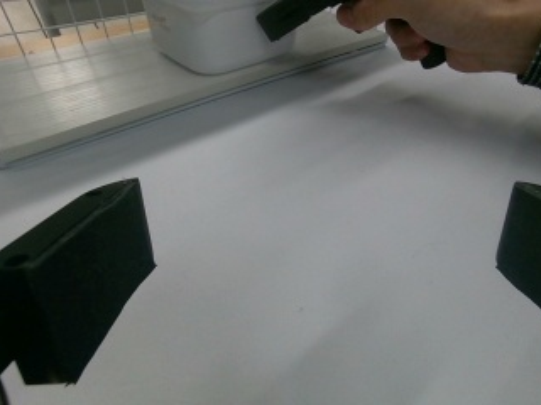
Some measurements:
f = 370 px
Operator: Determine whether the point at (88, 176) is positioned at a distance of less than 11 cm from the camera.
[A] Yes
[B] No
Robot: [B]
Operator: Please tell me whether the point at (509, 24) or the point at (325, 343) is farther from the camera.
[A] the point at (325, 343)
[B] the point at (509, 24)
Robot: [B]
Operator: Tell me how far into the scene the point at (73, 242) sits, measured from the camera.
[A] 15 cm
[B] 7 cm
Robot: [B]
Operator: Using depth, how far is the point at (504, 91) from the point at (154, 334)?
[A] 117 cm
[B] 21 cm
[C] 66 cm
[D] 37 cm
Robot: [D]
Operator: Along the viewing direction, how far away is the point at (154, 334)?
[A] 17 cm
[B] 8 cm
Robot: [A]
